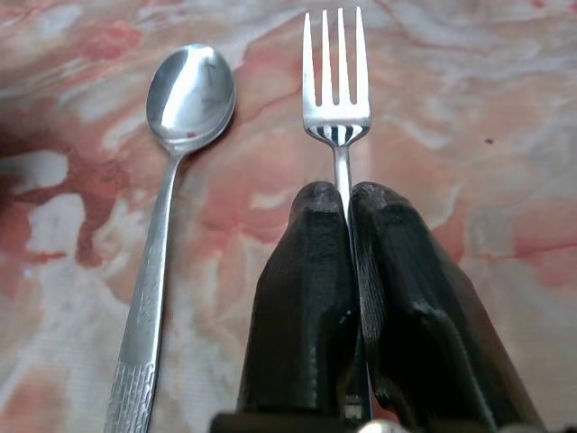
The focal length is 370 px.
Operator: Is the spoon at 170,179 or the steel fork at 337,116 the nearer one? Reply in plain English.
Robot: The nearer to the camera, of the spoon at 170,179 and the steel fork at 337,116, is the steel fork.
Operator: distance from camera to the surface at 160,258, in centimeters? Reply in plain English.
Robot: The distance from the camera to the surface at 160,258 is 14.5 centimeters.
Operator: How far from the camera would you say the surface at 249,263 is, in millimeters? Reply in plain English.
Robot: The distance from the camera to the surface at 249,263 is 134 millimeters.
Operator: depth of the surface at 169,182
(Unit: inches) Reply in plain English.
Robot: Along the camera's viewing axis, the surface at 169,182 is 6.0 inches out.
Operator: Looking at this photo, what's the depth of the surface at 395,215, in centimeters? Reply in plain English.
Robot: The estimated depth of the surface at 395,215 from the camera is 7.1 centimeters.
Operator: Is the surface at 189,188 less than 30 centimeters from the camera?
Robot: Yes
